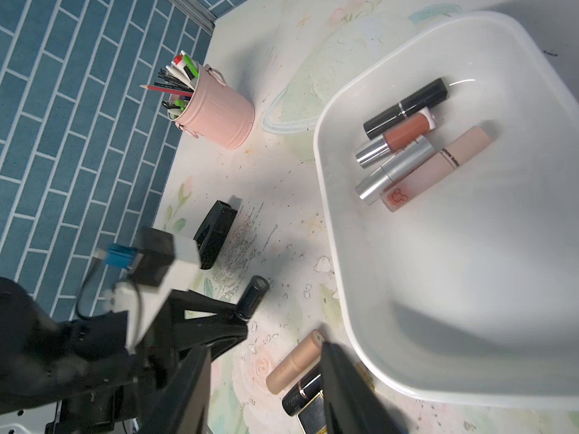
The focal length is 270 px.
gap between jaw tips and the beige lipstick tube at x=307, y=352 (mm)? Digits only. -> 213
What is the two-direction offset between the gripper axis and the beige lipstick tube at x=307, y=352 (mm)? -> 49 right, 167 down
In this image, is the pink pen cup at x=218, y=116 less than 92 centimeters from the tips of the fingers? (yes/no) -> yes
